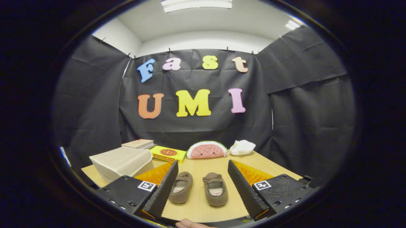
What's the z-distance of the book at <138, 143> from the camera, in centimeters?
64.4
For this image, determine the depth of the watermelon-slice plush at <206, 150>. [centimeters]
68.6
Which of pixel <279, 75> and the white plush at <242, 147> is at the front, depth-wise?
white plush at <242, 147>
